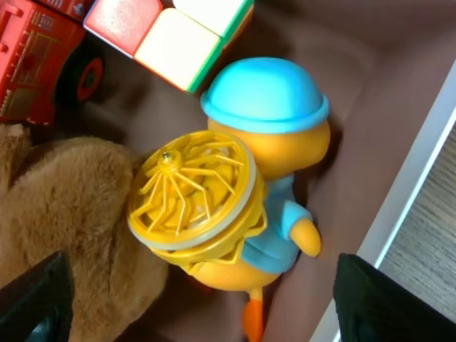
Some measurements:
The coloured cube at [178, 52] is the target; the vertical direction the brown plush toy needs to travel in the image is up.
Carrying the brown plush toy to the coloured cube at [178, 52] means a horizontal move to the right in the frame.
